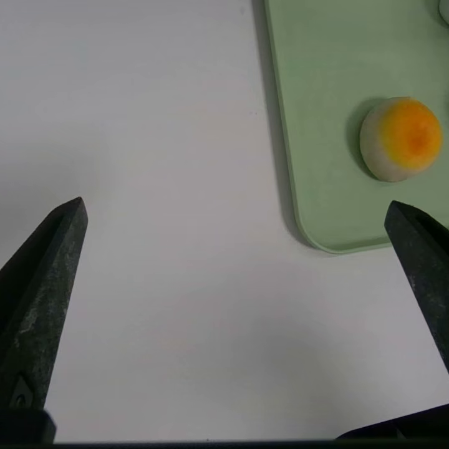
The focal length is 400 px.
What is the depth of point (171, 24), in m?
0.301
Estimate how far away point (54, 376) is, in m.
0.272
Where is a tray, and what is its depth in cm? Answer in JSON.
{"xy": [363, 50], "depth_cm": 33.2}
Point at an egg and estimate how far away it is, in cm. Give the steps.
Position in the image: (399, 133)
Edge pixels: (362, 156), (436, 119)
Apparent size = √((436 - 362)² + (156 - 119)²) = 83 px
Physical size ≈ 6.1 cm
Depth = focal length · physical size / apparent size = 400 · 6.1 / 83 = 29.4 cm
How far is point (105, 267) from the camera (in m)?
0.283
